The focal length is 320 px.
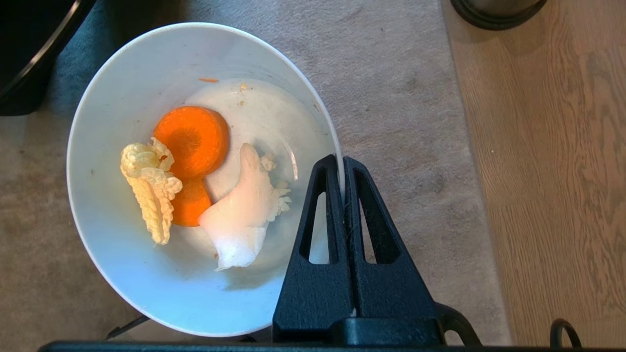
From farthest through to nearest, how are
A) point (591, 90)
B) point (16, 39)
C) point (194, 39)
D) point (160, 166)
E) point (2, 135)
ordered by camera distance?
point (2, 135) > point (591, 90) > point (16, 39) > point (160, 166) > point (194, 39)

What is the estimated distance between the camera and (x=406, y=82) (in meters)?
0.743

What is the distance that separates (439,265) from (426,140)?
30.2cm

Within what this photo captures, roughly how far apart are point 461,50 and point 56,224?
3.622ft

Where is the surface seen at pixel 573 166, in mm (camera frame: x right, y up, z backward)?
(611, 26, -730)

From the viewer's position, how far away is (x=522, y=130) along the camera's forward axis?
0.734m

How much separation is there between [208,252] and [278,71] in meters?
0.099

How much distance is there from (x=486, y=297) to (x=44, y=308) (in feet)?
3.674

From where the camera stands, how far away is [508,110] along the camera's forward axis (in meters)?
0.734

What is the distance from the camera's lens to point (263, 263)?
0.524 feet

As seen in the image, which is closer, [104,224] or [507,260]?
[104,224]

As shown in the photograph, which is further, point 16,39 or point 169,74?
point 16,39

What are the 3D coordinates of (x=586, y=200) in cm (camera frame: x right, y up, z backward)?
(64.0, -5.3, -73.0)

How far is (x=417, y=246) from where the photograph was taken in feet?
2.467

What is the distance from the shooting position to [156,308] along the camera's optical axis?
5.07 inches

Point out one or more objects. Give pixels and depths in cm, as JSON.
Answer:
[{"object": "scraps", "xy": [193, 139], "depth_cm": 15.6}, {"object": "dish", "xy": [122, 273], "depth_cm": 13.5}]

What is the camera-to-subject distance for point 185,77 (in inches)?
5.80

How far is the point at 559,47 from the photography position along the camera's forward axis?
2.379 ft
